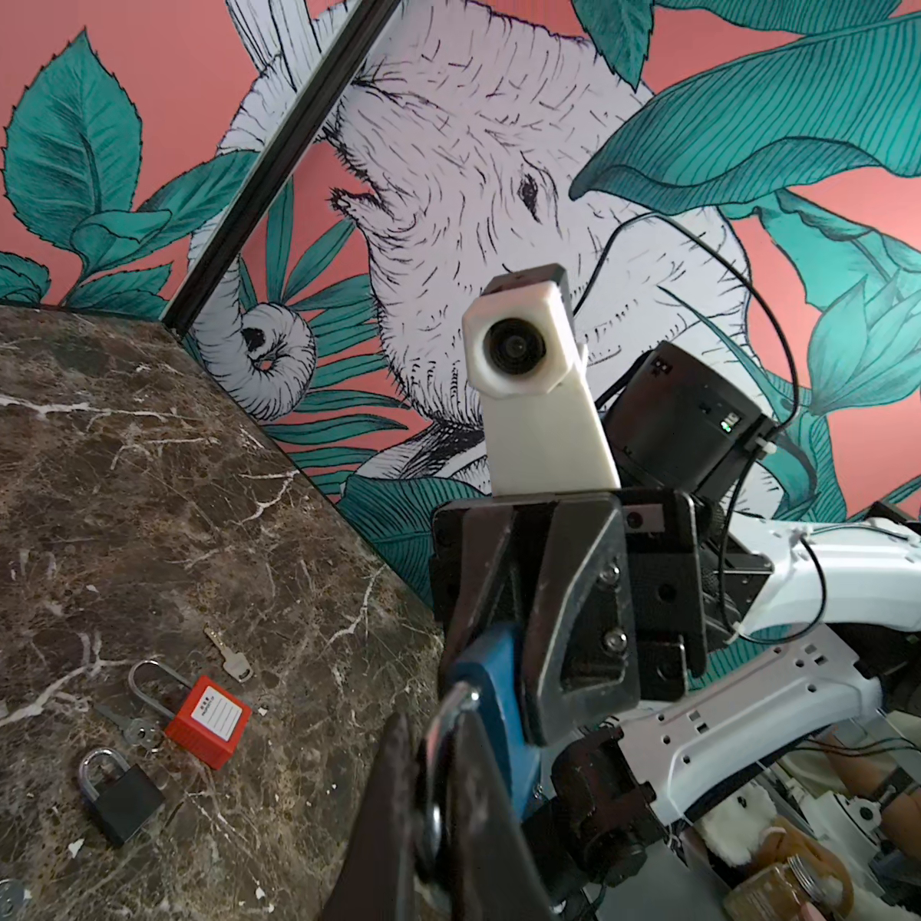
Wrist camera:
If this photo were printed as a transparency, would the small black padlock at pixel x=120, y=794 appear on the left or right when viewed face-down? right
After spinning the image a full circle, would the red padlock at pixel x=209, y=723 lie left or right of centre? left
